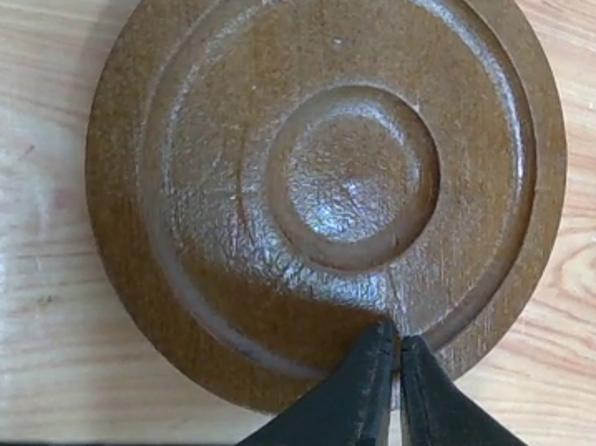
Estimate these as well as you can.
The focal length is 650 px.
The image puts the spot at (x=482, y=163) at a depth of 149 millimetres.
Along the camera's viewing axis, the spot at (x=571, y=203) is 170 millimetres out.
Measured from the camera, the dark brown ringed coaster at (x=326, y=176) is 141 millimetres away.
